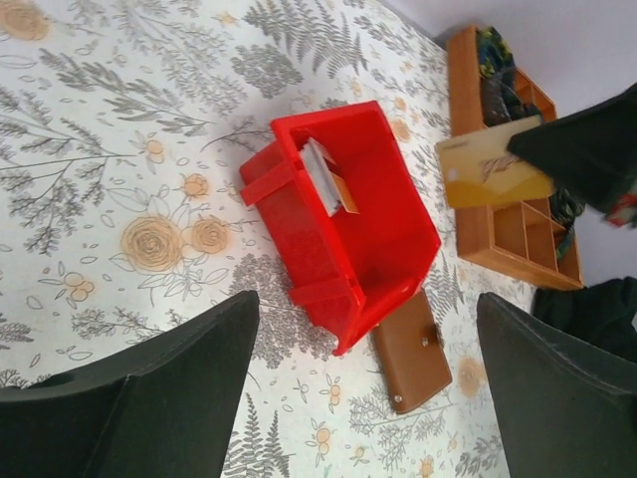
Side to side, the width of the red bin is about 12.9 cm.
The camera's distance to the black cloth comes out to 65.1 cm.
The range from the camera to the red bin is 29.8 cm.
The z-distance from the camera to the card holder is 41.6 cm.
